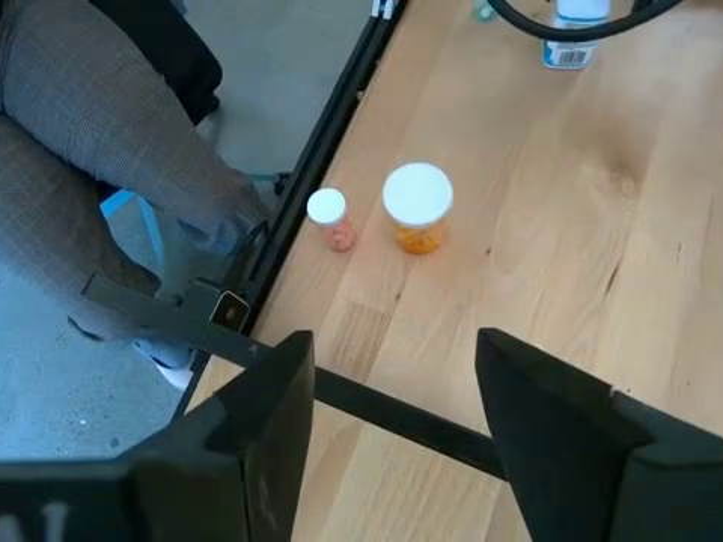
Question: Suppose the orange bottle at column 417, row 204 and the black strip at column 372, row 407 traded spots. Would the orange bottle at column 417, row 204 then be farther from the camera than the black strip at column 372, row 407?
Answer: no

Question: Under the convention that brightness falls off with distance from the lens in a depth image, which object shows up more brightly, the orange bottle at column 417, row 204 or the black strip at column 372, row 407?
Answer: the black strip

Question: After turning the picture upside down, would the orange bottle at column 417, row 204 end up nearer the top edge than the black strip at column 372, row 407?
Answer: no

